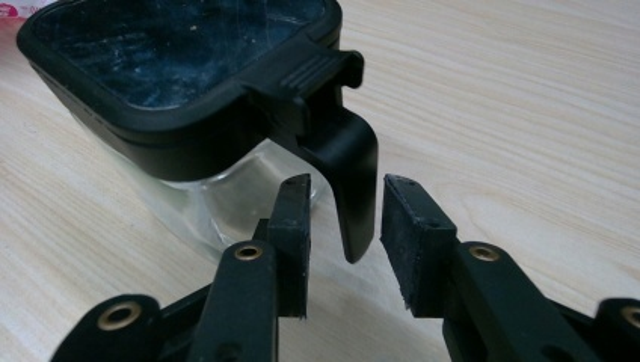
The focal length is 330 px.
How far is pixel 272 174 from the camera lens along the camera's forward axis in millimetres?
167

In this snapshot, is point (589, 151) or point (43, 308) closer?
point (43, 308)

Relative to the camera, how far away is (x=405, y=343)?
0.402 ft

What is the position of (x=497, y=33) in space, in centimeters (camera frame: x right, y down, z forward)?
(13.6, -11.2, 24.9)

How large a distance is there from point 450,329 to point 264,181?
0.373ft

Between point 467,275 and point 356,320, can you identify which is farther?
point 356,320

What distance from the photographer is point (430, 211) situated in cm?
7.8

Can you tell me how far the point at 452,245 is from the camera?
0.072 metres

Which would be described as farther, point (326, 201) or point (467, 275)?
point (326, 201)

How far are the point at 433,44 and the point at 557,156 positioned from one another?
11.7 cm

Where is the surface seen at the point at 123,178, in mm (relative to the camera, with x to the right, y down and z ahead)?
(-101, -1, 167)

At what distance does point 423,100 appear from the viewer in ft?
0.668

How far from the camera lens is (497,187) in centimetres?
16.4

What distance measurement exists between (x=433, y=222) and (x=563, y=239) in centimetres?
11.3

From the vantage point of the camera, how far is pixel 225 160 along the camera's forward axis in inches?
3.25

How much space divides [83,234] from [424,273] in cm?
15.1

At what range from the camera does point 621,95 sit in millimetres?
206
